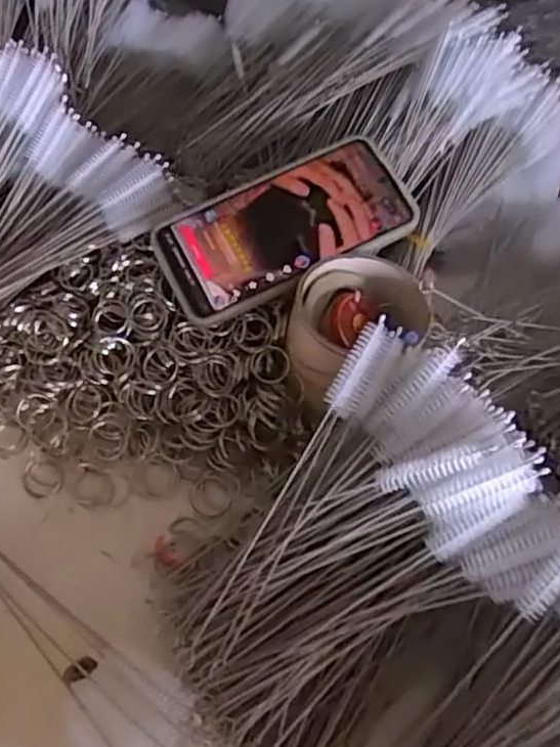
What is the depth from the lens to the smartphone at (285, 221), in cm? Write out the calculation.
Opposite edges: (167, 282), (395, 175)
Physical span across the view ≈ 16.6 cm
Span in the image = sqrt((395 - 167)^2 + (282 - 175)^2) = 252 px
Focal length ≈ 650 px
Distance from the camera = focal length * physical span / span in the image = 650 * 16.6 / 252 = 42.8 cm
